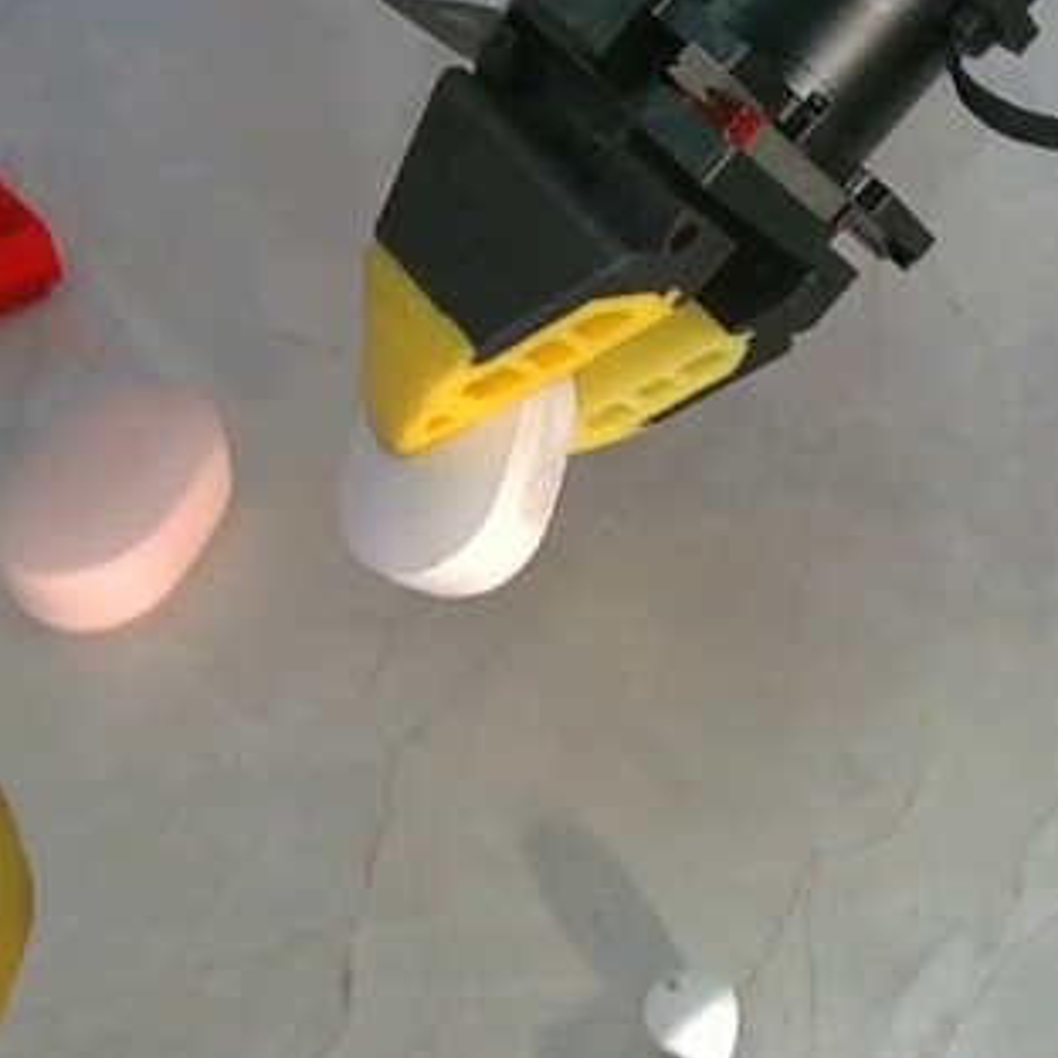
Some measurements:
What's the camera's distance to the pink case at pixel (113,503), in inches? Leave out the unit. 11.2
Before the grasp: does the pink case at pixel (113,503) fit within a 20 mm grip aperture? no
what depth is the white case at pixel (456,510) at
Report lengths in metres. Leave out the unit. 0.269
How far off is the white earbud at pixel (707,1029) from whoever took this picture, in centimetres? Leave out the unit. 22.2
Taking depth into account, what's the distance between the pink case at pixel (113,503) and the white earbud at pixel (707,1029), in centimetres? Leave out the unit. 16.2
